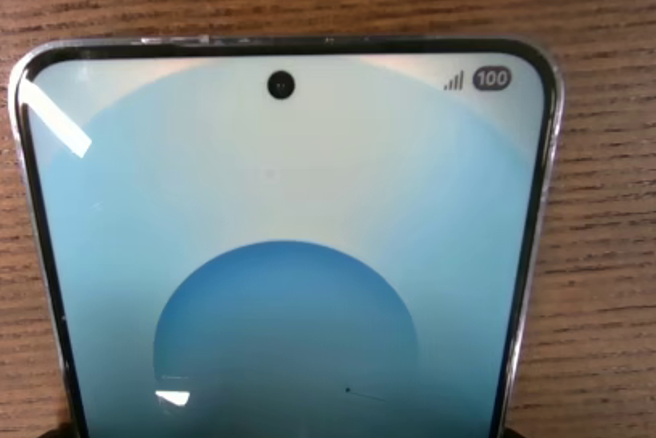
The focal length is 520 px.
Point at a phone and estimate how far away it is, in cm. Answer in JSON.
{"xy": [288, 184], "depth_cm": 7.0}
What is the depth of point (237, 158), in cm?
6.9
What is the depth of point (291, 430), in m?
0.085
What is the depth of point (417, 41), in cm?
6.9
